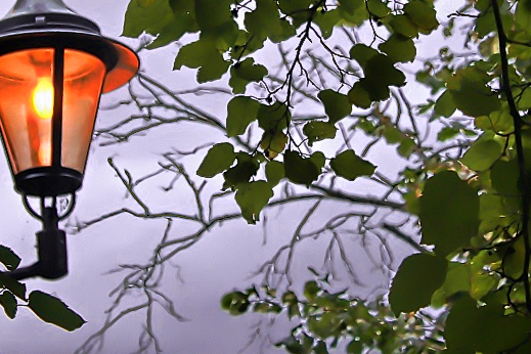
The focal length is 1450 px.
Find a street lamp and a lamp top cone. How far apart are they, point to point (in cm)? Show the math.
Street lamp: at (36, 126), depth ≈ 275.9 cm
Lamp top cone: at (51, 28), depth ≈ 273.0 cm
Offset in the image plane ≈ 18.8 cm
Depth offset = 275.9 − 273.0 = 2.9 cm
Straight-line distance = √(offset in the image plane² + depth offset²) = √(18.8² + 2.9²) = 19.0 cm
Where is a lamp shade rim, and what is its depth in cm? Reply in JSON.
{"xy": [63, 39], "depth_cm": 273.0}
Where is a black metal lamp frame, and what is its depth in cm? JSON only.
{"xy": [36, 181], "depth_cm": 276.2}
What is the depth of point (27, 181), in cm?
276.5
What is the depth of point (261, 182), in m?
2.049
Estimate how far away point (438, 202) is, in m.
1.572
